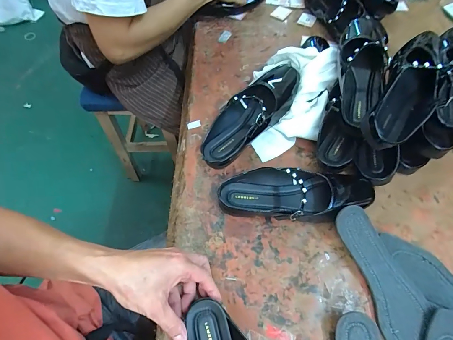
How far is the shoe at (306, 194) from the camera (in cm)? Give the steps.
Edge pixels: (218, 188), (374, 200)
Physical size across the view ≈ 24.5 cm
Apparent size = sqrt((374 - 218)^2 + (200 - 188)^2) = 156 px
Focal length ≈ 280 px
Distance = focal length * physical size / apparent size = 280 * 24.5 / 156 = 44.0 cm
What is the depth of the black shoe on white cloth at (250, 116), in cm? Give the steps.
Edge pixels: (202, 158), (293, 67)
Physical size across the view ≈ 23.5 cm
Apparent size = sqrt((293 - 202)^2 + (158 - 67)^2) = 129 px
Distance = focal length * physical size / apparent size = 280 * 23.5 / 129 = 51.0 cm
